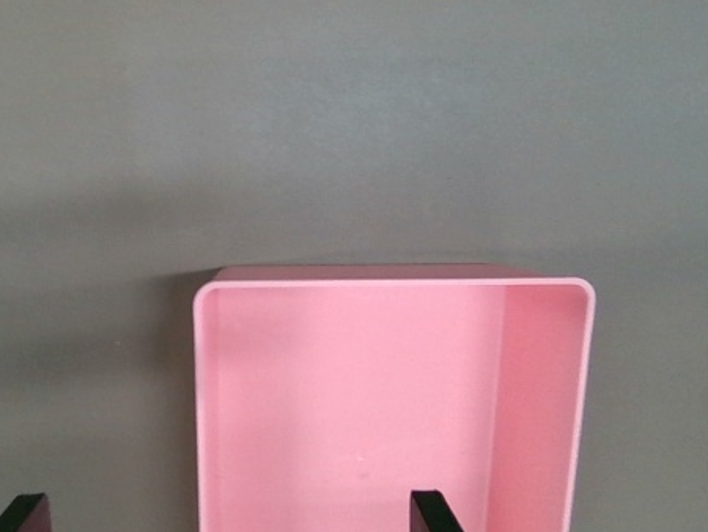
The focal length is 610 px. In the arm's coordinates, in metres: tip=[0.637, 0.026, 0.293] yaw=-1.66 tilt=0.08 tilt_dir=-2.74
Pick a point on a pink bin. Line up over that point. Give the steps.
Pink bin: pixel (359, 384)
Spot straight below the gripper: (237, 289)
Gap right in the image ~ 0.092 m
Gap up in the image ~ -0.078 m
Image right, in the arm's axes = (cos(yaw), sin(yaw)) = (cos(-1.66), sin(-1.66)) = (-0.089, -0.996)
Image up, in the arm's axes = (-sin(yaw), cos(yaw)) = (0.996, -0.089)
Move = gap right * image right + gap up * image up = 0.092 * (-0.089, -0.996) + (-0.078) * (0.996, -0.089) = (-0.086, -0.085) m
New position = tip + move = (0.637, 0.026) + (-0.086, -0.085) = (0.551, -0.059) m
Distance to move = sqrt((-0.086)**2 + (-0.085)**2) = 0.121 m
Lined up to begin with (within 0.02 m)? 0.121 >= 0.02, so no
